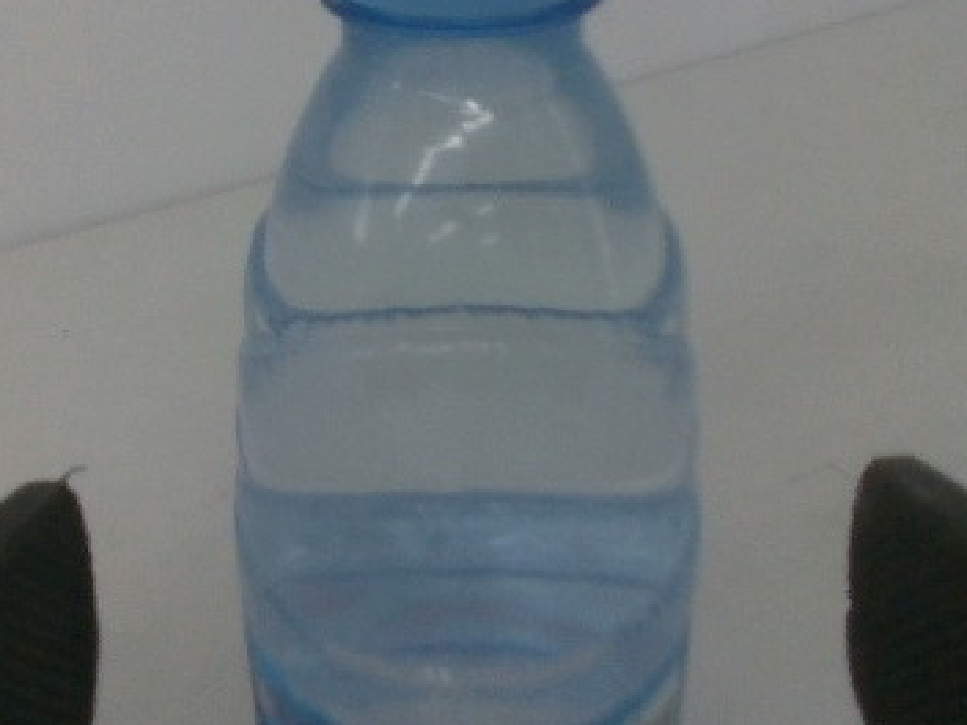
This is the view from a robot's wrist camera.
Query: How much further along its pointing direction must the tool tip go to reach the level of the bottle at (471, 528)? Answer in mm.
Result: About 142 mm along the axis.
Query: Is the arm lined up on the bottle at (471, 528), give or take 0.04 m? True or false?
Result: False
